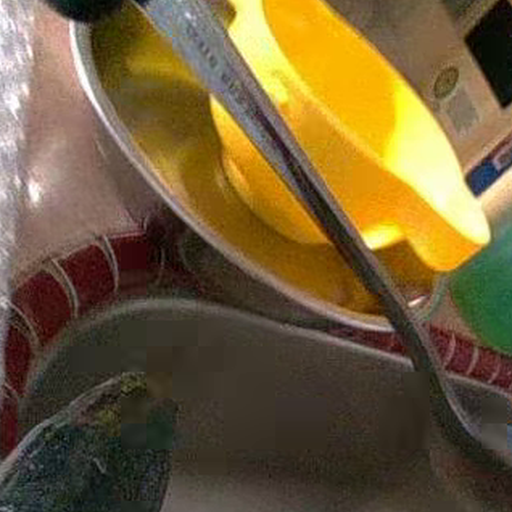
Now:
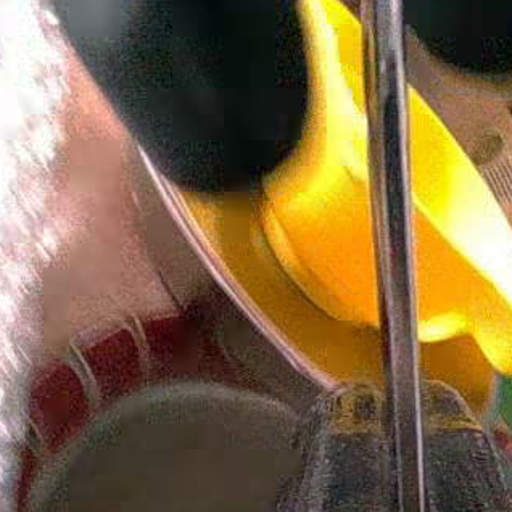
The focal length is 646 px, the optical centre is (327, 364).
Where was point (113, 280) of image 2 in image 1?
[85, 210]
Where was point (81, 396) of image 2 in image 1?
[64, 301]
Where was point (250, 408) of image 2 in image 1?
[220, 318]
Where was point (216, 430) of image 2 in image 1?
[193, 340]
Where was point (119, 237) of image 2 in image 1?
[89, 176]
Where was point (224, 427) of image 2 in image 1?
[200, 337]
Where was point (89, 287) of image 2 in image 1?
[64, 215]
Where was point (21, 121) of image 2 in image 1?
out of view
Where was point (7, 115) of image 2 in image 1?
out of view
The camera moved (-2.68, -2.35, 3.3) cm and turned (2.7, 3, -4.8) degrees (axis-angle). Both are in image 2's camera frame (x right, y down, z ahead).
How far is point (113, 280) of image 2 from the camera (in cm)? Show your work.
Match in image 1: (85, 210)
Lens distortion: small
Corrected for the turn = (85, 210) rotated by (-2.7, -3, 4.8) degrees = (61, 218)
Disparity in y = 218 − 280 = -62 px
Pixels from centre = 218 − 364 = -146 px
Depth = (focal length × move down − pixels from centre × move ahead) / disparity = (646 × (-2.35) − (-146) × 3.3) / (-62) = (-1518.1 − (-481.8)) / (-62) = -1036.3 / (-62) = 16.7 cm
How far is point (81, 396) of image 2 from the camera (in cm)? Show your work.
Match in image 1: (64, 301)
Lens distortion: small
Corrected for the turn = (64, 301) rotated by (-2.7, -3, 4.8) degrees = (30, 307)
Disparity in y = 307 − 396 = -89 px
Pixels from centre = 307 − 364 = -57 px
Depth = (focal length × move down − pixels from centre × move ahead) / disparity = (646 × (-2.35) − (-57) × 3.3) / (-89) = (-1518.1 − (-188.1)) / (-89) = -1330 / (-89) = 14.9 cm
